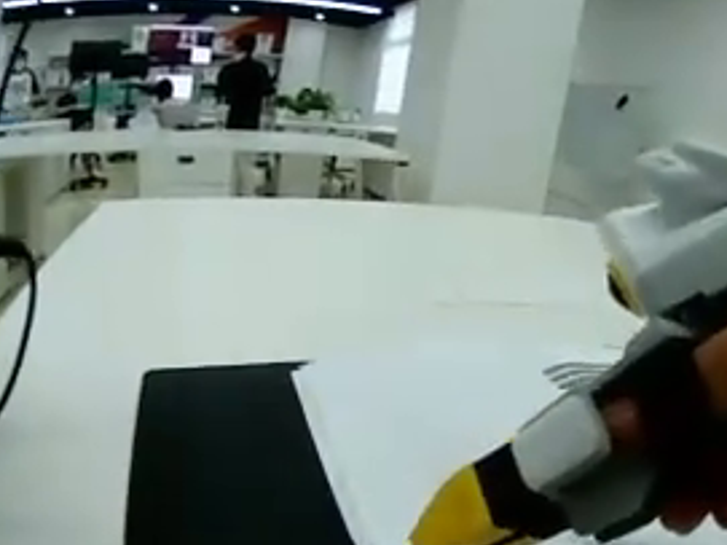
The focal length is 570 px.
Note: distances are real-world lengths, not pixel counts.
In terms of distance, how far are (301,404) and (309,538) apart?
125 mm

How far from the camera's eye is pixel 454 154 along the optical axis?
293.1cm

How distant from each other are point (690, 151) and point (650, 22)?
3839 millimetres

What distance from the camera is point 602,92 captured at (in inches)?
131.95

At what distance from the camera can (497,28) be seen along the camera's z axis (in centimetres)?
277.0

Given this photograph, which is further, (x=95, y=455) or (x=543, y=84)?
(x=543, y=84)

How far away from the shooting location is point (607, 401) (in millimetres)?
168

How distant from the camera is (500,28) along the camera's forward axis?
109.13 inches

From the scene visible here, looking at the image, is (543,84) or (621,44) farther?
(621,44)

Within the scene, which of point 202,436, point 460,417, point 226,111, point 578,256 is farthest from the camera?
point 226,111

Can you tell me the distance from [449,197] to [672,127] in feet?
4.80

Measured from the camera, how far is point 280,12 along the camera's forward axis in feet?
21.94

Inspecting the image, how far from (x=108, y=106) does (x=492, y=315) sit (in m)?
5.58

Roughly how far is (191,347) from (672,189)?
0.37 m

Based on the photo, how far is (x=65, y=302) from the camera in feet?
1.68

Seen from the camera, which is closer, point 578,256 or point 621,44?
point 578,256

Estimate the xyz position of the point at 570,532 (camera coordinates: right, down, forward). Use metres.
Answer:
(0.100, 0.128, 0.244)

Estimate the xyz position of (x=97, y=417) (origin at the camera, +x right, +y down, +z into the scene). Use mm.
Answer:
(-174, 84, 327)

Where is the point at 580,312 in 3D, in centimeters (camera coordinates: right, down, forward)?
(24.5, 4.2, 60.4)

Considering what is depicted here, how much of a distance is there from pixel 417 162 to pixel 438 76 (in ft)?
1.62

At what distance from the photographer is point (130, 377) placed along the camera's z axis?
14.97 inches

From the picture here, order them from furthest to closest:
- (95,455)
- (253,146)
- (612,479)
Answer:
1. (253,146)
2. (95,455)
3. (612,479)

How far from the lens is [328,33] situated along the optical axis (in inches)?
271.10
